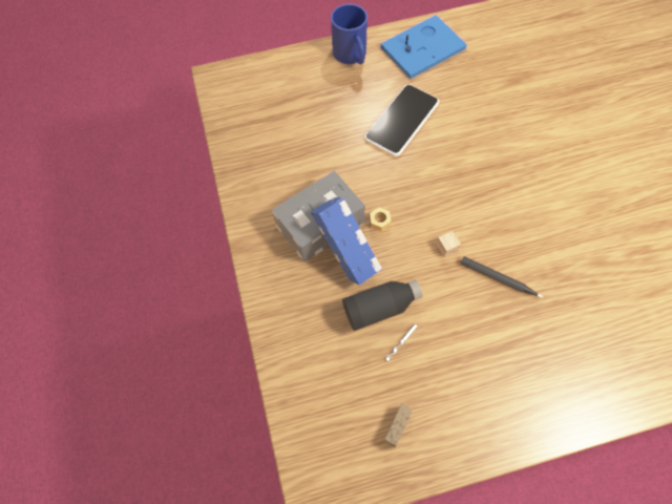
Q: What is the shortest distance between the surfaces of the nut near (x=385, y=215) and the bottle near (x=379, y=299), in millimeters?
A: 101
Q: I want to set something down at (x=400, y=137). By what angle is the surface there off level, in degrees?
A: 0
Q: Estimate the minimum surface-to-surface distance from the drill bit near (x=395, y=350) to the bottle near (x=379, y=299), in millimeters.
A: 24
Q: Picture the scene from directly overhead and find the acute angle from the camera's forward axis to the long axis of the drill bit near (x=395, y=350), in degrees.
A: 44
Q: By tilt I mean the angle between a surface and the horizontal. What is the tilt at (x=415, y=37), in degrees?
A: 1
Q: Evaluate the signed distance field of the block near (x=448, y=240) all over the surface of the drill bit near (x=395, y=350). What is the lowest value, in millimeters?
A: 126
